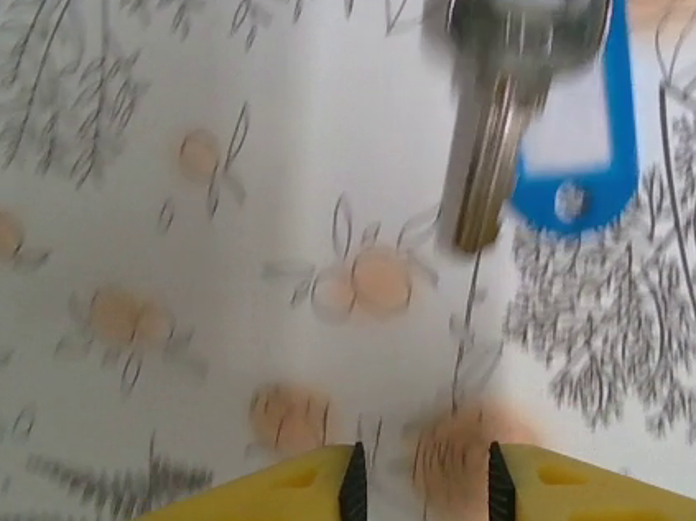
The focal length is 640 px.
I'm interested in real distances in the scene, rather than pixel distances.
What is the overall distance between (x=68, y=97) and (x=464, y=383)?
9.6 centimetres

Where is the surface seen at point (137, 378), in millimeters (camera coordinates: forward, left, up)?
(147, 46, -26)

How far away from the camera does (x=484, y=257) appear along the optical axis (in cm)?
11.4

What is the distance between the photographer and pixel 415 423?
128mm

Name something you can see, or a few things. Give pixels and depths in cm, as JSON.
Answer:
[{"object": "blue-tagged key", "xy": [522, 91], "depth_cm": 10.3}, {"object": "table", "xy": [130, 255], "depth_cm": 13.8}]

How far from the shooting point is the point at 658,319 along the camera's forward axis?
0.352ft

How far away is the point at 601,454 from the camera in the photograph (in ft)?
0.387

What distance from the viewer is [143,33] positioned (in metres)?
0.122

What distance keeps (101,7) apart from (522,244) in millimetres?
90

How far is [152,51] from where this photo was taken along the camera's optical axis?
0.122 m

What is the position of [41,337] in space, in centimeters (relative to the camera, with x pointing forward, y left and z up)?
(15.2, 6.8, -1.7)

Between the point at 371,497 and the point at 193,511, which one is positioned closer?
the point at 193,511

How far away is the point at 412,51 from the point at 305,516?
7.4 centimetres

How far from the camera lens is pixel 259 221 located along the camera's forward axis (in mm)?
126

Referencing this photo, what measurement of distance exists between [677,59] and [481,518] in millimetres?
95

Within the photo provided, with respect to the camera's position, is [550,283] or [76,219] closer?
[550,283]

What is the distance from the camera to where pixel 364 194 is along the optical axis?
0.385 ft

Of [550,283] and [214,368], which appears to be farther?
[214,368]
